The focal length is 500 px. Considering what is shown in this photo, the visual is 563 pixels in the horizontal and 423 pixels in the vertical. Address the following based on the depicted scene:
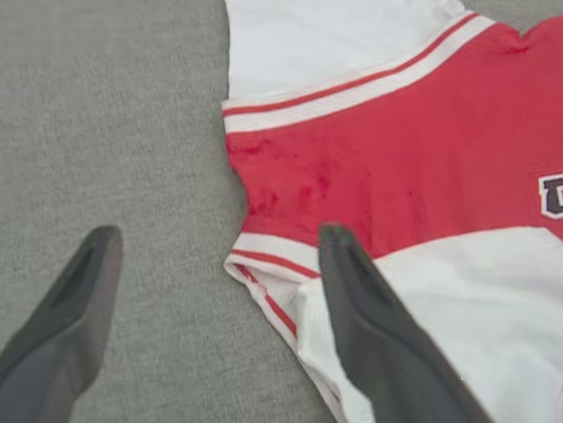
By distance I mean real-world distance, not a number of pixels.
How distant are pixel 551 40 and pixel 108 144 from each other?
258 mm

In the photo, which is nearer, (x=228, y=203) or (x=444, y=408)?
(x=444, y=408)

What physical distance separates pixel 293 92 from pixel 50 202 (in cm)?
13.3

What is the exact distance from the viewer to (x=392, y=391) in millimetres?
76

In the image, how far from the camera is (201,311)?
214mm

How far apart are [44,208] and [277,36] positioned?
15.6 centimetres

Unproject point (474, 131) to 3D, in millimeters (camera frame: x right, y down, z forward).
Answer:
(99, -42, 275)

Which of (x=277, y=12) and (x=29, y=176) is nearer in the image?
(x=29, y=176)

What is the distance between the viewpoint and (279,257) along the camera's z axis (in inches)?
8.66

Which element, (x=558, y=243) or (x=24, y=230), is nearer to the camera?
(x=24, y=230)

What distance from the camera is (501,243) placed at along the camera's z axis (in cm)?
24.0

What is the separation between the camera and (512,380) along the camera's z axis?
21.2cm

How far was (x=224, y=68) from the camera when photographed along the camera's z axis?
0.881 feet

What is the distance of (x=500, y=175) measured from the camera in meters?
0.27

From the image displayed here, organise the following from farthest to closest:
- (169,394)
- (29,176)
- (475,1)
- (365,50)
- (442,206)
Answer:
(475,1), (365,50), (442,206), (29,176), (169,394)

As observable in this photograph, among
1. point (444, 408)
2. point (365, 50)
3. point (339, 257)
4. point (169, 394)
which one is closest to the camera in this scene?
point (444, 408)

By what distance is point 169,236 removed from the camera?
0.22 metres

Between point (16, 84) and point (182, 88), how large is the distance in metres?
0.09

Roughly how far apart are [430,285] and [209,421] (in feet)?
0.36

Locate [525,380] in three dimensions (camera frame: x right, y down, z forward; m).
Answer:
(0.096, 0.067, 0.213)

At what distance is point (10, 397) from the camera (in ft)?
0.20

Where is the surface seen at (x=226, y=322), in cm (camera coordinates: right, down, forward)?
(-2.3, 4.8, 21.5)

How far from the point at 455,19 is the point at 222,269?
0.20 metres
